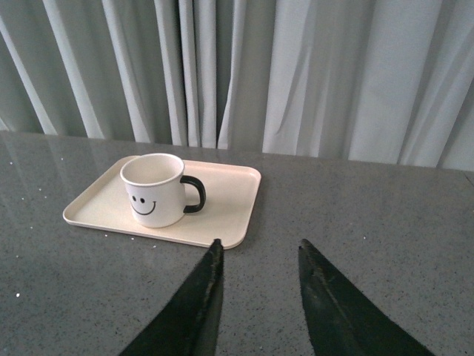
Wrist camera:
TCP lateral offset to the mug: left: 12.8 cm
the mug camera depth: 43.3 cm
